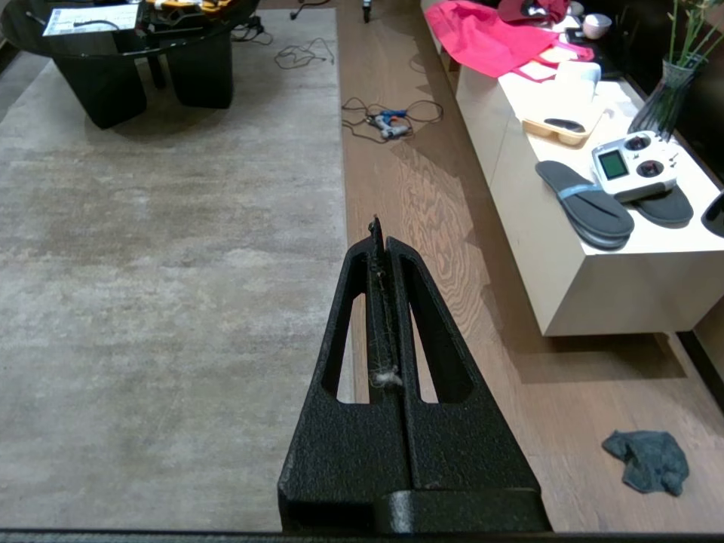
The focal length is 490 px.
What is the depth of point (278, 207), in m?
1.667
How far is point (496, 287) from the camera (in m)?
1.438
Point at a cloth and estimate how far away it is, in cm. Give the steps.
Position in the image: (647, 459)
Endpoints: (644, 493), (646, 430)
Size in pixels = √((646 - 644)² + (493 - 430)²) = 63 px
True size ≈ 13.3 cm
Distance = focal length · true size / size in pixels = 490 · 13.3 / 63 = 103.4 cm
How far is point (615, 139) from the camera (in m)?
1.226
